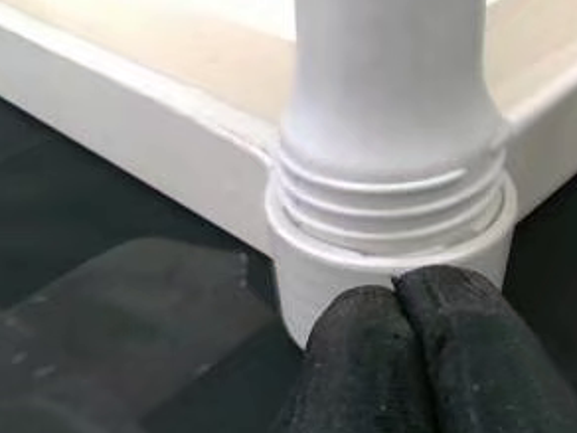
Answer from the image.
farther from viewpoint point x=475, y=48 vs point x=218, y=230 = Point x=218, y=230
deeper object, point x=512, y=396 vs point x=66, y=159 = Point x=66, y=159
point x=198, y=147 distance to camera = 18.1 centimeters
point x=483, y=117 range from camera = 12.8 centimeters
